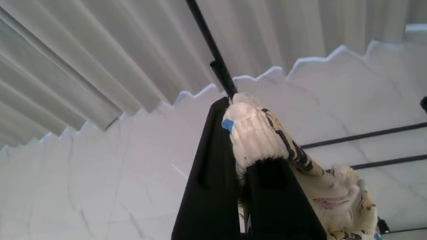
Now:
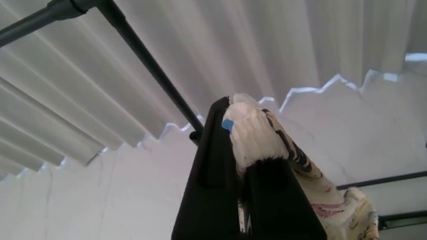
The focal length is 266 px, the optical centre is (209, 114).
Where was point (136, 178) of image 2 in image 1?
[152, 139]
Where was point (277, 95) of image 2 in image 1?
[285, 63]
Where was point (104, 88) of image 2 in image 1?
[127, 51]
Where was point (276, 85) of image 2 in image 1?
[285, 55]
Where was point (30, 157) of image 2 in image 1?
[55, 120]
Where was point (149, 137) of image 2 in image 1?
[164, 103]
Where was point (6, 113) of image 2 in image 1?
[38, 74]
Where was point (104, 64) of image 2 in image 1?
[128, 28]
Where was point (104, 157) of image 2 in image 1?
[122, 123]
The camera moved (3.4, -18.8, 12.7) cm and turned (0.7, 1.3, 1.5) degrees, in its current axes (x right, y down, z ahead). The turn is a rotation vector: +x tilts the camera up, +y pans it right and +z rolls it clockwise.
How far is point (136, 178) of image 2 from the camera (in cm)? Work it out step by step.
Same point in image 1: (152, 139)
Lens distortion: small
With the camera's turn undone = (152, 139) rotated by (-0.7, -1.3, -1.5) degrees = (146, 144)
Parallax in y = 144 - 178 = -34 px
Pixels from centre = 144 - 114 = 30 px
Depth = (focal length * move down - pixels from centre * move ahead) / parallax = (266 * (-18.8) - 30 * 12.7) / (-34) = (-5000.8 - 381) / (-34) = -5381.8 / (-34) = 158.3 cm
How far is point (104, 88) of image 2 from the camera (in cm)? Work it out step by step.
Same point in image 1: (127, 51)
Lens distortion: small
With the camera's turn undone = (127, 51) rotated by (-0.7, -1.3, -1.5) degrees = (119, 56)
Parallax in y = 56 - 88 = -32 px
Pixels from centre = 56 - 114 = -58 px
Depth = (focal length * move down - pixels from centre * move ahead) / parallax = (266 * (-18.8) - (-58) * 12.7) / (-32) = (-5000.8 - (-736.6)) / (-32) = -4264.2 / (-32) = 133.3 cm
